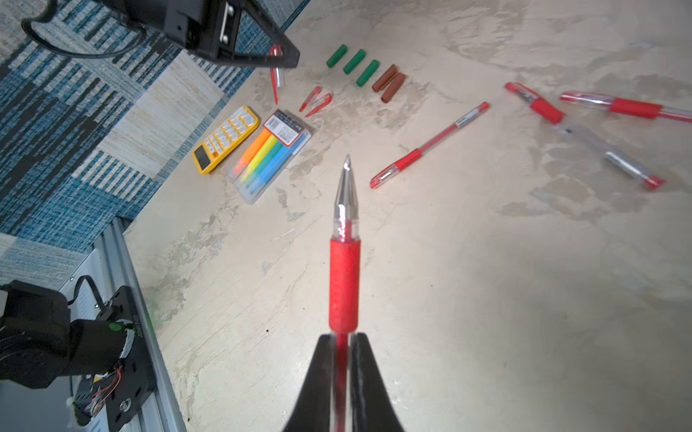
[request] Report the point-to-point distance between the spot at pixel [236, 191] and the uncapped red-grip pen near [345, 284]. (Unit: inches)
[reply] 14.7
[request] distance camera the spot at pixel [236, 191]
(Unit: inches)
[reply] 15.9
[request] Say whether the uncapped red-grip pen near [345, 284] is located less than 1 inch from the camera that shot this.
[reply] nope
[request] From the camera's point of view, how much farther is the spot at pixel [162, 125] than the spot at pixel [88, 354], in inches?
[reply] 9.2
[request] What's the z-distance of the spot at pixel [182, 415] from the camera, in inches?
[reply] 11.0
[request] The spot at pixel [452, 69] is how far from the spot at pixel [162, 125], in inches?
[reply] 23.2
